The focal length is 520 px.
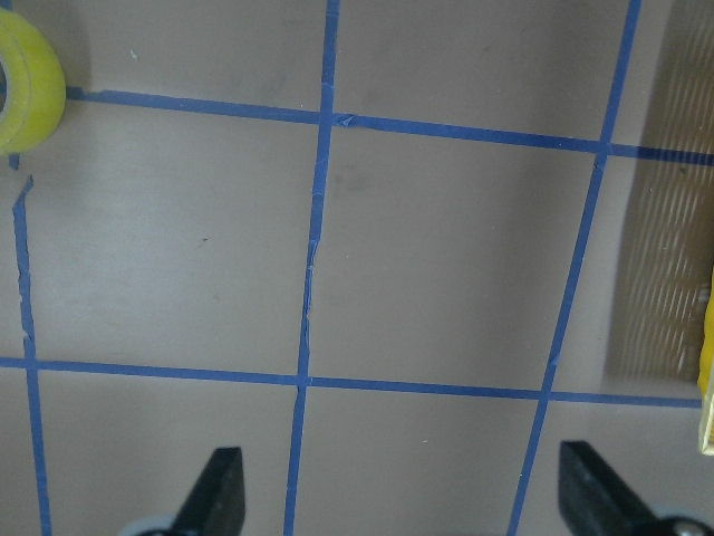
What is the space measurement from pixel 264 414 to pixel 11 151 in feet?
1.01

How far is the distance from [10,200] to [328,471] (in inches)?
14.98

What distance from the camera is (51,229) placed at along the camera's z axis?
435 mm

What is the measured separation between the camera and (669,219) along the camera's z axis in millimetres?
469

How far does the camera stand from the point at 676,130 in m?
0.45

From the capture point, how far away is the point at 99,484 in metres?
0.51

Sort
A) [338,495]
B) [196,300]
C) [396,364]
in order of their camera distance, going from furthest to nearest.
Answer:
[338,495]
[396,364]
[196,300]

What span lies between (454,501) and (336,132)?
397 mm

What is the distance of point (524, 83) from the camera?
42.5cm

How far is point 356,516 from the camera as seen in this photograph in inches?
21.48

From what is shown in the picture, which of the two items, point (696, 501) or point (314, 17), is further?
point (696, 501)

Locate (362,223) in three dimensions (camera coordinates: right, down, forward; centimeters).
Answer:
(0.2, -3.8, 45.2)

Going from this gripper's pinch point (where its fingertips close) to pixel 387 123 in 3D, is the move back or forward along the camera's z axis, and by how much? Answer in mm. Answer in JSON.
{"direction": "forward", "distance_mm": 268}

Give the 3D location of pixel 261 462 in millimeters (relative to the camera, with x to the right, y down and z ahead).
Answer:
(-98, 195, 518)

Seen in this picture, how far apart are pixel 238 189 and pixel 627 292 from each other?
369 millimetres

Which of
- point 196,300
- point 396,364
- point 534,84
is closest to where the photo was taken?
point 534,84

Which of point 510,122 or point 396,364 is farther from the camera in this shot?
point 396,364

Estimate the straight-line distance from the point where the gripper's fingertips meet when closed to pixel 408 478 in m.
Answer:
0.41

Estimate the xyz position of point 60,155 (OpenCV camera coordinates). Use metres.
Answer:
(-0.242, -0.091, 0.419)

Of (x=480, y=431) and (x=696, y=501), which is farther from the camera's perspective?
(x=696, y=501)

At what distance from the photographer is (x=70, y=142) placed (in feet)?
1.37

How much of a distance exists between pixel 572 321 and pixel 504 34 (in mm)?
265

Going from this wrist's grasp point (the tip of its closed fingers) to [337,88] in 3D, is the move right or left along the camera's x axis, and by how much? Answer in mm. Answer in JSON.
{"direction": "left", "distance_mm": 29}

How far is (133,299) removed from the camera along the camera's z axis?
459 millimetres

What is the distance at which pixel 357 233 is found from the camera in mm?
454

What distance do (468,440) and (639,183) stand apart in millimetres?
293

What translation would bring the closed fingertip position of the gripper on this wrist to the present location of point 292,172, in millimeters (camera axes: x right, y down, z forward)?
(-67, -138, 275)
